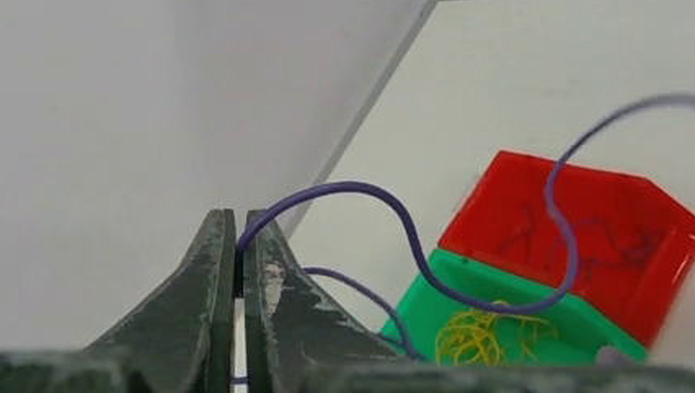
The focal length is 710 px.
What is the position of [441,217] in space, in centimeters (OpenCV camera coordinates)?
(9.8, 2.1, 79.1)

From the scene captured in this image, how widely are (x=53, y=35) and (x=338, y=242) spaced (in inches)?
15.55

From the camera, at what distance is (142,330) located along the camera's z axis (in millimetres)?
84

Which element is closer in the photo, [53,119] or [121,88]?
[53,119]

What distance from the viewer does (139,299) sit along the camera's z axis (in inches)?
29.69

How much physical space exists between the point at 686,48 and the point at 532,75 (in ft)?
0.52

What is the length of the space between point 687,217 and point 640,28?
0.31 m

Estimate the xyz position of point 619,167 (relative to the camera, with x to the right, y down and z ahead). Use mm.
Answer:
(262, -31, 731)

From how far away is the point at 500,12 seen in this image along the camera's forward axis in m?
0.97

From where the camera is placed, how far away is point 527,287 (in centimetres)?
60.4

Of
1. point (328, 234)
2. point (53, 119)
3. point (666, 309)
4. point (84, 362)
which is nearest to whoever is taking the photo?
point (84, 362)

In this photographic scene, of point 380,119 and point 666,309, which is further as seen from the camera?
point 380,119

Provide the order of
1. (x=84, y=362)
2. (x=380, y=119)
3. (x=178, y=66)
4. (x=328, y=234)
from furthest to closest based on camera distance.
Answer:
(x=380, y=119)
(x=328, y=234)
(x=178, y=66)
(x=84, y=362)

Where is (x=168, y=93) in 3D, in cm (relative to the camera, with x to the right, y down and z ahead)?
(-19.6, -11.2, 74.6)

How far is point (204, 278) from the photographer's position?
102 mm

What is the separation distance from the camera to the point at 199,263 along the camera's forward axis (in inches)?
4.27

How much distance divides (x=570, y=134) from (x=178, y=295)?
0.74 meters

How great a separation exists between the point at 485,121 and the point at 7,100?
0.53m

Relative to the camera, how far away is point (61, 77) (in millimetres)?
646

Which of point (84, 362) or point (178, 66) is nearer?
point (84, 362)

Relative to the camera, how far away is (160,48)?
0.73 meters

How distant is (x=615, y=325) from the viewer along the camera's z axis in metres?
0.58

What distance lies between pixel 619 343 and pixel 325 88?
19.69 inches
